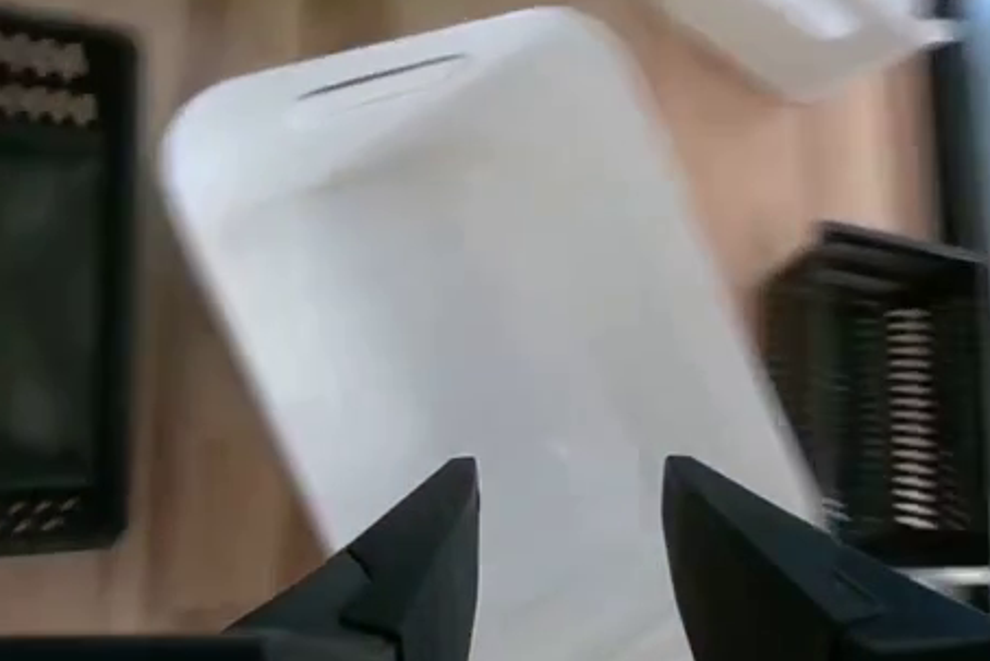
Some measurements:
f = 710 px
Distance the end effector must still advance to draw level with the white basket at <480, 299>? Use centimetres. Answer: 20.1 centimetres
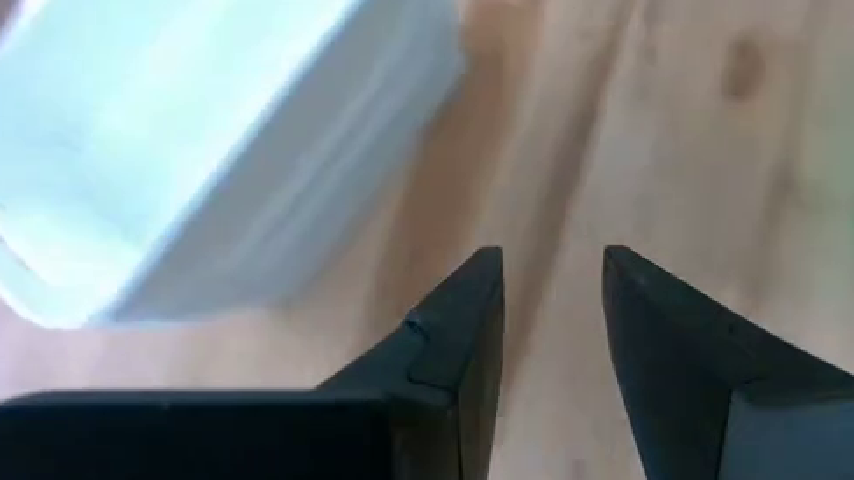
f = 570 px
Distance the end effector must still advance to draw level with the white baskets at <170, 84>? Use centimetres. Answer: 19.4 centimetres
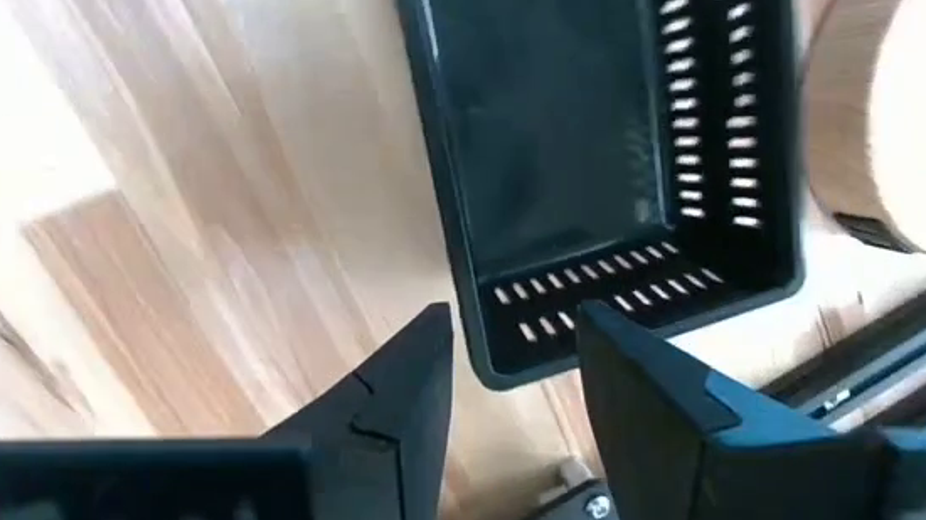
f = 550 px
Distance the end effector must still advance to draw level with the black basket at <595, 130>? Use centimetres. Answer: 11.5 centimetres
